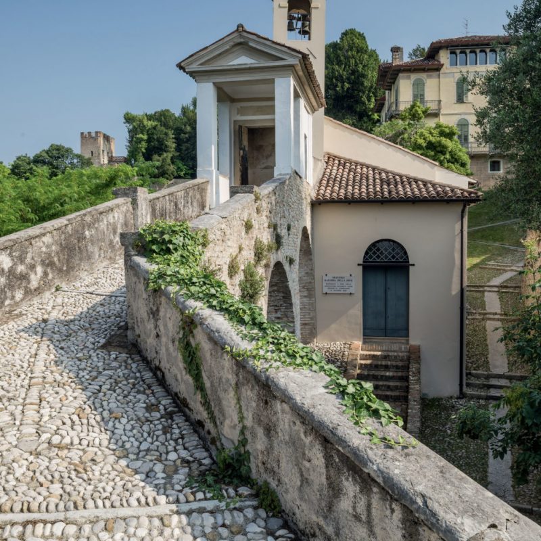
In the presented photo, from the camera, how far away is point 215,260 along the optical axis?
264 inches

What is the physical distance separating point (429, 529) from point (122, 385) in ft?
11.4

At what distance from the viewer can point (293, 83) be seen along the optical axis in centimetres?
1166

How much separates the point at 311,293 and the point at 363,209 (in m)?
2.94

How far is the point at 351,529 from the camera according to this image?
8.85 feet

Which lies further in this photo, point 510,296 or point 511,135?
point 510,296

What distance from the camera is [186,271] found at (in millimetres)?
5258

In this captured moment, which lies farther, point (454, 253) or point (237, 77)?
point (454, 253)

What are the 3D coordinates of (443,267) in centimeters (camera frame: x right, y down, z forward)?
(504, -9, 1551)

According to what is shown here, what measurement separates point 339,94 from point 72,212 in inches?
1313

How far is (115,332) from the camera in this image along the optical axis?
620cm

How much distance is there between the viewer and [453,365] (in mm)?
15531

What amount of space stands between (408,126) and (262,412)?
26622mm

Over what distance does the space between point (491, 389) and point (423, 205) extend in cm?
558

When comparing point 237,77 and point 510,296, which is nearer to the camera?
point 237,77

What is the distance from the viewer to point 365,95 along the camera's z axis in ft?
134

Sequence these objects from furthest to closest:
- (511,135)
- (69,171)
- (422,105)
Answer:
(422,105), (69,171), (511,135)

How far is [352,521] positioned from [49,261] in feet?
21.0

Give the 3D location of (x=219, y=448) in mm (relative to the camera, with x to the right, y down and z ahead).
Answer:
(-383, 1331, 3998)

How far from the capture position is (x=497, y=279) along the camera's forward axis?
71.5 feet

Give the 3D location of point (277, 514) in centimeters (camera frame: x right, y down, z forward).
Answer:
(4, 152, 332)

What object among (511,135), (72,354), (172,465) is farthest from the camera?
(511,135)

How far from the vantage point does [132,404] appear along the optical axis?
473 cm
